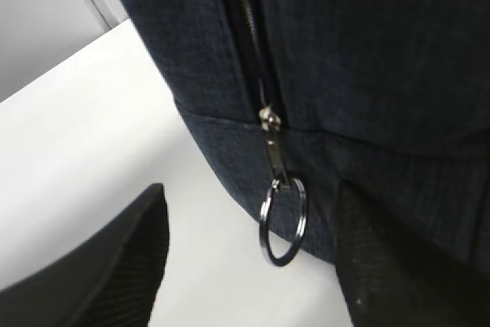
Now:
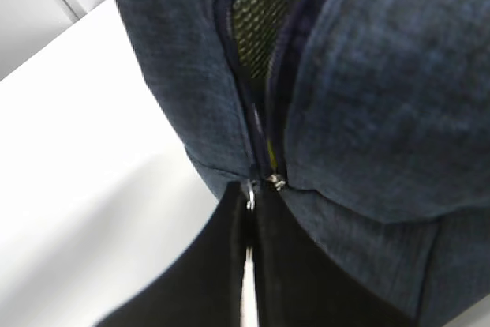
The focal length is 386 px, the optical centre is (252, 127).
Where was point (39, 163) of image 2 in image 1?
[47, 155]
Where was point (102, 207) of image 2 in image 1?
[101, 198]
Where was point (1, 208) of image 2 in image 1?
[2, 199]
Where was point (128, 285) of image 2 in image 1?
hidden
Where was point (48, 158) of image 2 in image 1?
[57, 151]
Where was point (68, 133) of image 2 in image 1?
[80, 128]
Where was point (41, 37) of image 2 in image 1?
[72, 43]
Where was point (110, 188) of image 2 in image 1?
[111, 179]
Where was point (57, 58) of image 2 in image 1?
[84, 62]
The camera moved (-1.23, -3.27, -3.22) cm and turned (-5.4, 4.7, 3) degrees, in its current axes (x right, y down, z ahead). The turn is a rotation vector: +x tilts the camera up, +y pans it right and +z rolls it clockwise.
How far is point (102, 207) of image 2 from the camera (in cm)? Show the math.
In image 1: (101, 198)
Lens distortion: small
Without the rotation = (101, 198) rotated by (5.4, -4.7, -3) degrees = (69, 172)
Disparity in y = 172 − 207 = -35 px
Pixels from centre = 172 − 127 = 45 px
Depth = (focal length × move down − pixels from centre × move ahead) / disparity = (386 × (-3.27) − 45 × (-3.22)) / (-35) = (-1262.22 − (-144.9)) / (-35) = -1117.32 / (-35) = 31.9 cm
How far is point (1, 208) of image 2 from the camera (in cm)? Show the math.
In image 1: (2, 199)
Lens distortion: small
Without the rotation = (2, 199) rotated by (5.4, -4.7, -3) degrees = (-38, 179)
Disparity in x = -38 − 1 = -39 px
Pixels from centre = -38 − 252 = -290 px
Depth = (focal length × move right − pixels from centre × move ahead) / disparity = (386 × (-1.23) − (-290) × (-3.22)) / (-39) = (-474.78 − 933.8) / (-39) = -1408.58 / (-39) = 36.1 cm
